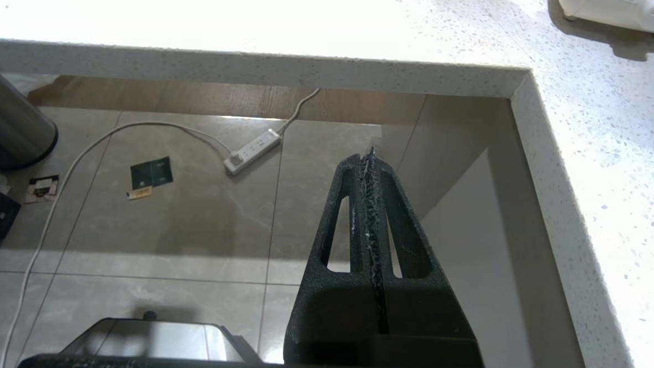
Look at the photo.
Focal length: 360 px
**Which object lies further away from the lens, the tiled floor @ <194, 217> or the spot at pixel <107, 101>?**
spot at pixel <107, 101>

